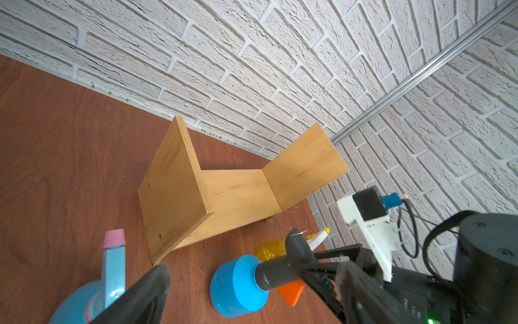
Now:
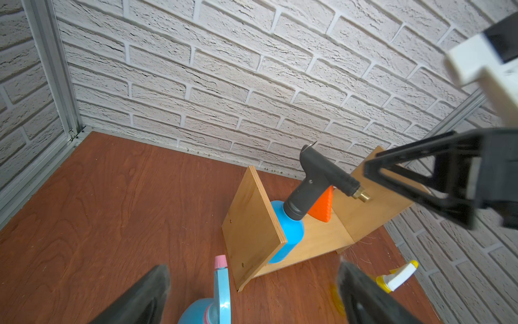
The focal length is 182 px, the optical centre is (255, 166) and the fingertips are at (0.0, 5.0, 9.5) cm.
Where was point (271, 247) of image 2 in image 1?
[195, 218]
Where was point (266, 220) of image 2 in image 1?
[192, 186]
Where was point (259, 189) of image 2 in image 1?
[186, 147]
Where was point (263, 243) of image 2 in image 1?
[186, 213]
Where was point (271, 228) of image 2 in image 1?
[197, 196]
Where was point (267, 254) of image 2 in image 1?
[191, 224]
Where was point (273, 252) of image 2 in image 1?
[197, 223]
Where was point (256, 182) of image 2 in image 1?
[183, 138]
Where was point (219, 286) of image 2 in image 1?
[107, 272]
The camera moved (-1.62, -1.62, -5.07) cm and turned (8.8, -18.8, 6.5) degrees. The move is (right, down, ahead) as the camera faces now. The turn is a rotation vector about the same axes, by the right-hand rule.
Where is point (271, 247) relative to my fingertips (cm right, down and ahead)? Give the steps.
Match in image 1: (195, 218)
Lens distortion: small
Corrected for the turn = (195, 218) rotated by (-8.8, 18.8, -6.5) degrees = (263, 250)
Disparity in x = 263 - 271 = -8 px, too small to triangulate
Depth ≈ 28.7 cm
Right of the camera ≈ 2.5 cm
Down from the camera ≈ 11.9 cm
From the fingertips = (right, down, depth) - fingertips = (2.5, 11.9, 28.7) - (0.0, 5.0, 9.5) = (2.5, 6.9, 19.2) cm
Between the fingers? no
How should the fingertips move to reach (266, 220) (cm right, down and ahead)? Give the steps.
Match in image 1: (192, 186)
Lens distortion: small
Corrected for the turn = (192, 186) rotated by (-8.8, 18.8, -6.5) degrees = (257, 217)
Disparity in x = 257 - 266 = -9 px, too small to triangulate
Depth ≈ 29.6 cm
Right of the camera ≈ 1.9 cm
Down from the camera ≈ 8.1 cm
From the fingertips = (right, down, depth) - fingertips = (1.9, 8.1, 29.6) - (0.0, 5.0, 9.5) = (1.9, 3.1, 20.1) cm
Between the fingers? no
